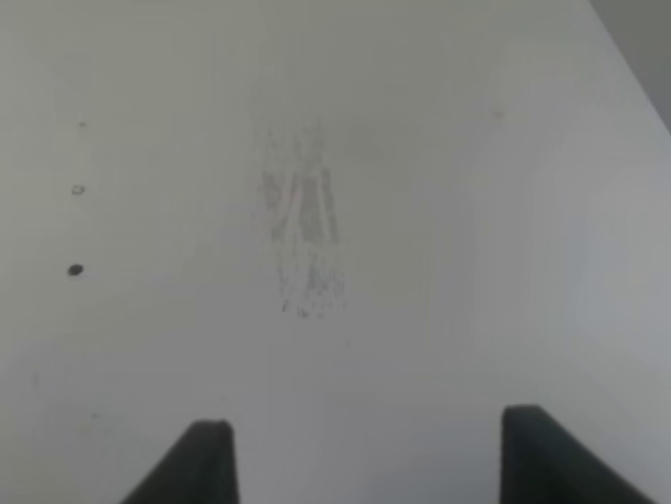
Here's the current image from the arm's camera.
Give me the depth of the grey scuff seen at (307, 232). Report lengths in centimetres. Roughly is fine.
It's roughly 47 centimeters from the lens.

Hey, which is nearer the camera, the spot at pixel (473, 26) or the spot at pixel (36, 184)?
It looks like the spot at pixel (36, 184) is nearer.

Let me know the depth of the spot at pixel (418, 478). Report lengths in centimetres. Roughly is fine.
Somewhere near 36 centimeters.

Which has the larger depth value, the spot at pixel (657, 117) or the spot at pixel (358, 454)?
It would be the spot at pixel (657, 117).

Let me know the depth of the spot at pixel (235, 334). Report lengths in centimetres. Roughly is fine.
42 centimeters, roughly.

